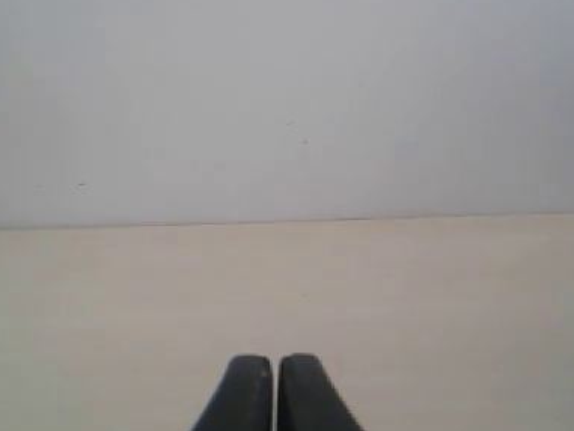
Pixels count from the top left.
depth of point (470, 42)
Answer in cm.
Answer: 61.8 cm
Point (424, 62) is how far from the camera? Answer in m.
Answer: 0.623 m
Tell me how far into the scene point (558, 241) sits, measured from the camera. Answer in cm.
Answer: 66.2 cm
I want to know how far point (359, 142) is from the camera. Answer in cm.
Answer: 65.8 cm
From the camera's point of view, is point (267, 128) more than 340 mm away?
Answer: Yes
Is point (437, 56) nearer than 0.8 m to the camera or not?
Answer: Yes
